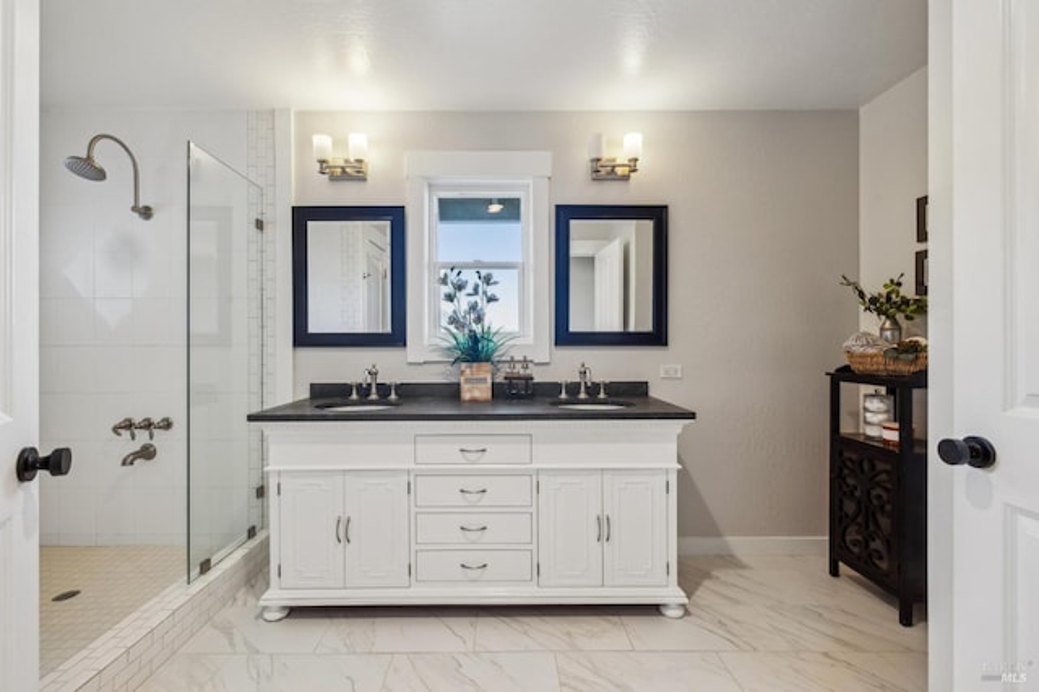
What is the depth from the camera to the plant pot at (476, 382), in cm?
267.2
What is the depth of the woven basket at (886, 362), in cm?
226.0
